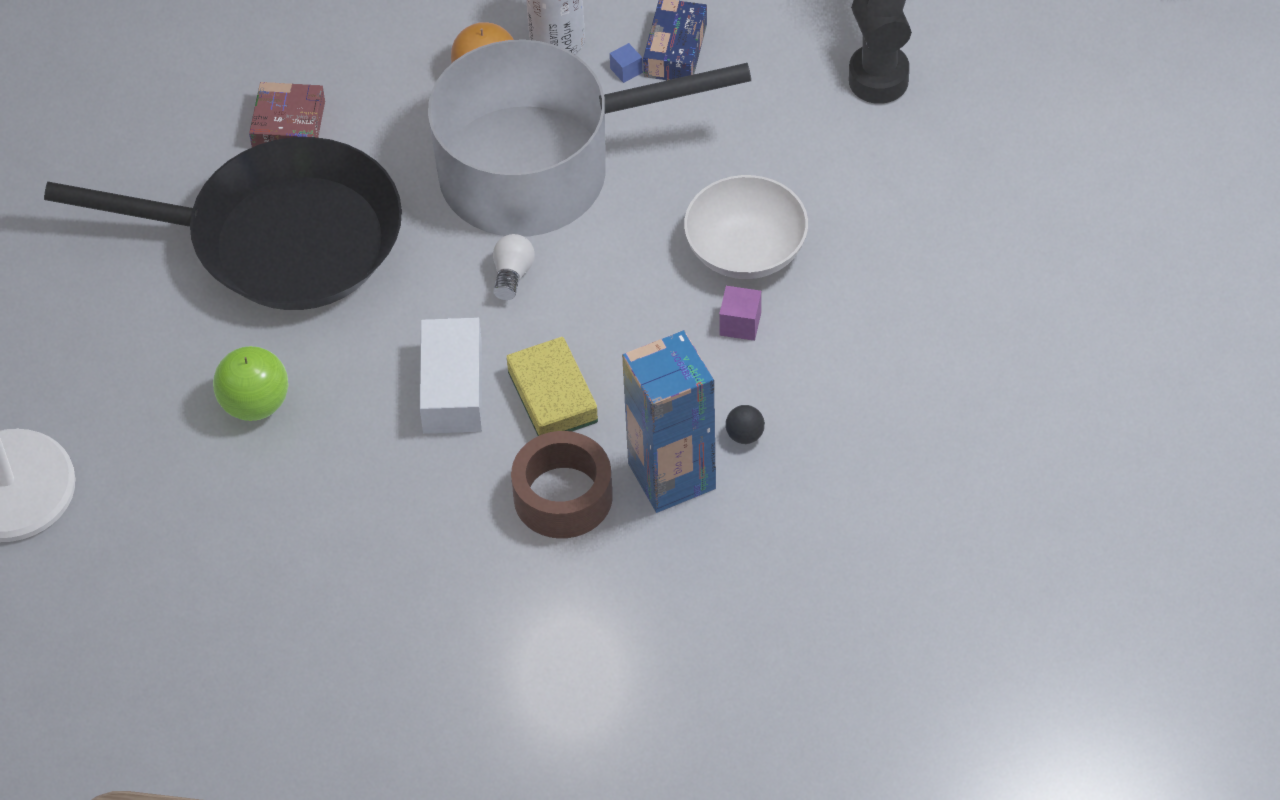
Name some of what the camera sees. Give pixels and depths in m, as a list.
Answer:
- sponge (552,387): 3.725 m

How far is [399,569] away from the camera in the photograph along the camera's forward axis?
11.913ft

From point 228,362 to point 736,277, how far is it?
0.572 m

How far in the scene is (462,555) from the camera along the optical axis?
363.9 cm

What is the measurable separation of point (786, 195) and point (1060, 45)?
1.367ft

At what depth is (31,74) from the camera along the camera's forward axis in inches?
159.43

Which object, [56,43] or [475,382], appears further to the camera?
[56,43]

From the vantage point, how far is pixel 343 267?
386.4 centimetres

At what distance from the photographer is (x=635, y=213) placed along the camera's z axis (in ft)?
12.802

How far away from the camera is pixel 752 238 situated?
12.701 feet

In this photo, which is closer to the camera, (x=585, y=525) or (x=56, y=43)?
(x=585, y=525)

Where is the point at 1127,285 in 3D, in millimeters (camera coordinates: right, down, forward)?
(546, -128, 3823)

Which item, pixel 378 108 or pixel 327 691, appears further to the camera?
pixel 378 108

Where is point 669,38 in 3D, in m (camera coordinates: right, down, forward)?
(0.035, -0.425, 4.007)

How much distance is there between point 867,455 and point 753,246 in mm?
310

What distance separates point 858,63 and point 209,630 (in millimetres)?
1026

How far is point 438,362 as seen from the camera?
3.727m

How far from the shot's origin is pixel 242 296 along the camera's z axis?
12.627 ft
